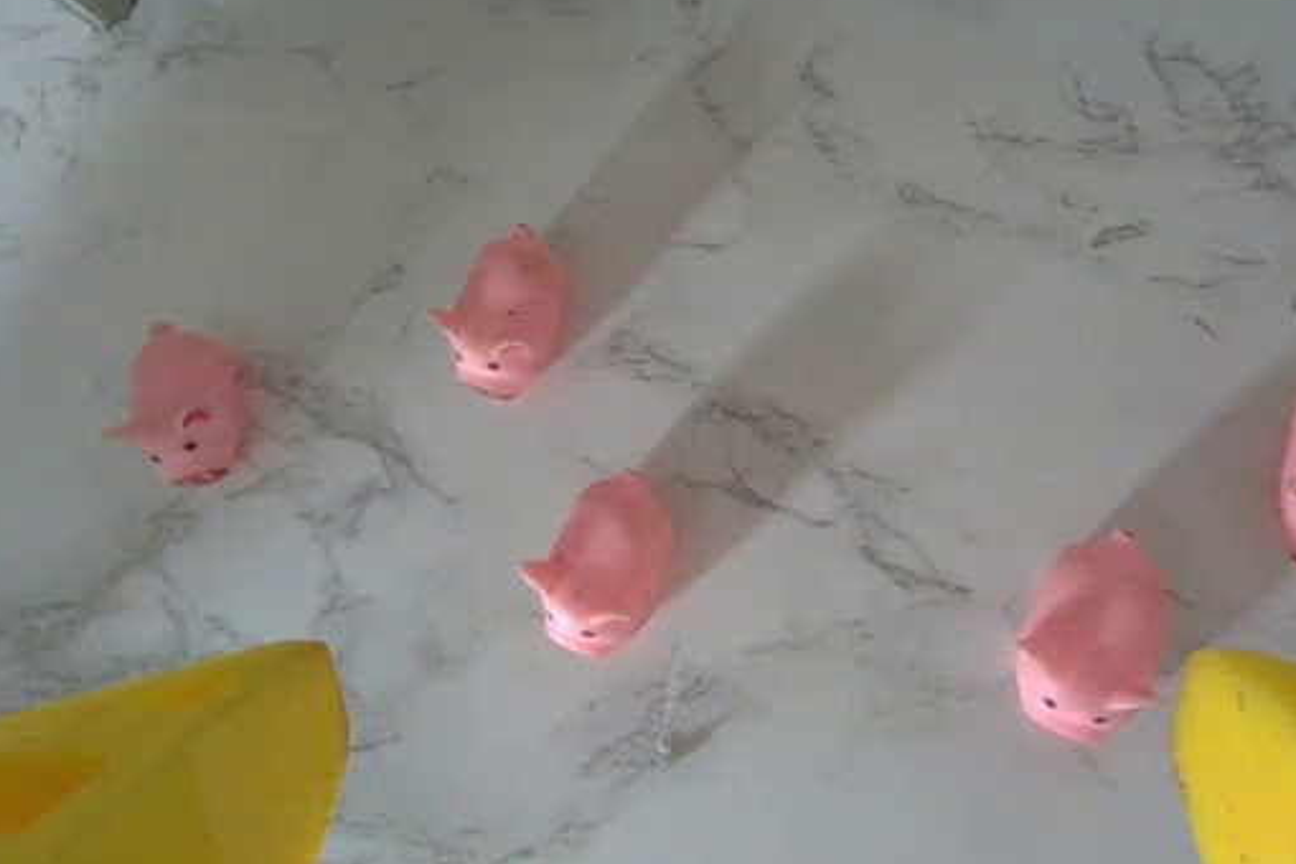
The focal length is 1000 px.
range to the small pink pig toy at (1093, 634): 226 millimeters.
max dimension of the small pink pig toy at (1093, 634): 48 millimeters.
required jaw opening for the small pink pig toy at (1093, 634): 31 millimeters.
